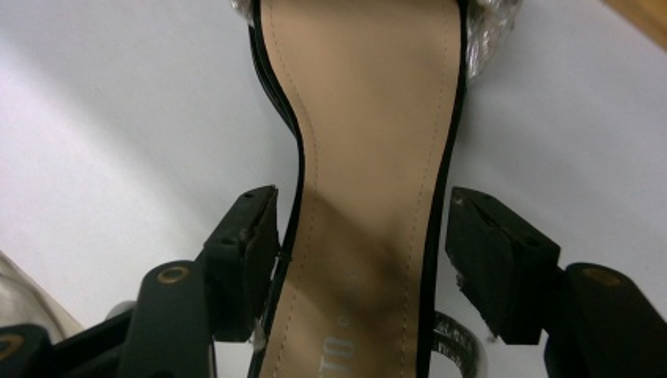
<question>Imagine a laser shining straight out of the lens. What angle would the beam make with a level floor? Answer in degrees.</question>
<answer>about 85 deg</answer>
